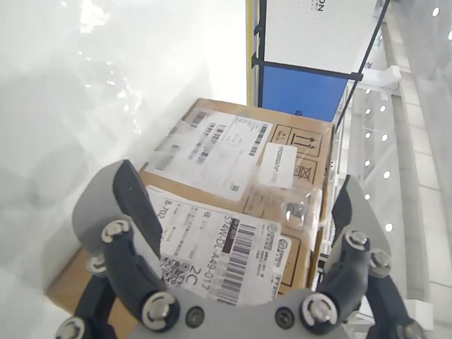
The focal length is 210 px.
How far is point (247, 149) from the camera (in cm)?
21.6
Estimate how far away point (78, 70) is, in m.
0.124
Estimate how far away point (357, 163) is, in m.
9.580
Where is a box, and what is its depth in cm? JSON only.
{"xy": [308, 137], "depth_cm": 22.8}
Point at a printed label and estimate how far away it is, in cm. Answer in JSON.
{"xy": [279, 159], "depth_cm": 20.8}
